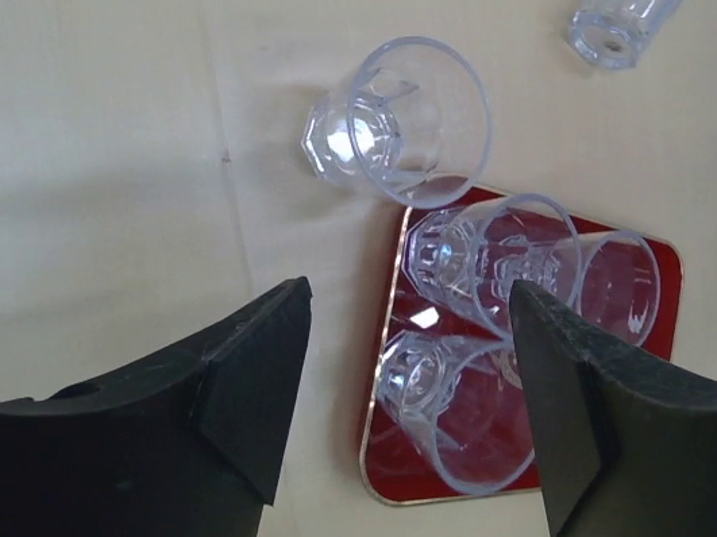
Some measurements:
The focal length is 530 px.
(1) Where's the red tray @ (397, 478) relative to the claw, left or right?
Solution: Left
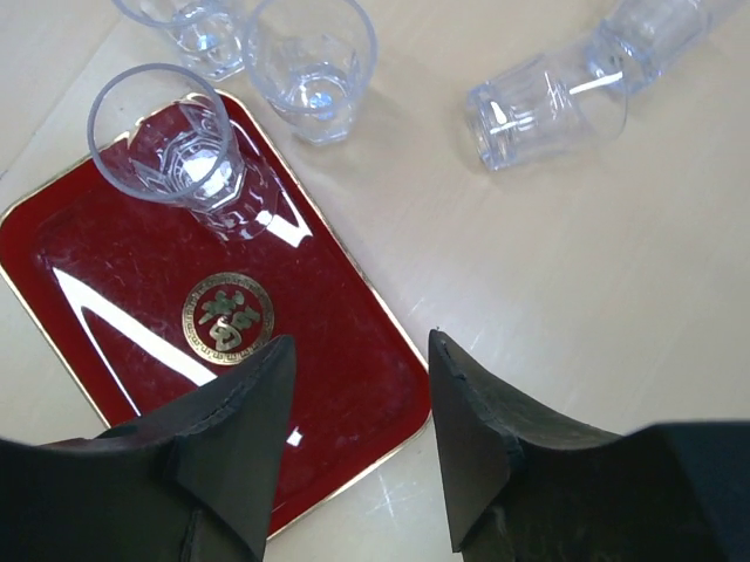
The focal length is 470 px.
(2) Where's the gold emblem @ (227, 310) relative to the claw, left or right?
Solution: Left
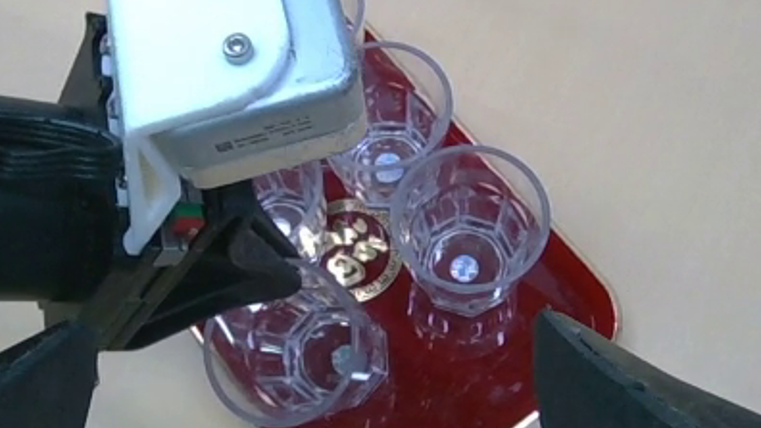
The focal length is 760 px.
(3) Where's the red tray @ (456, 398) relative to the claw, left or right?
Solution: Right
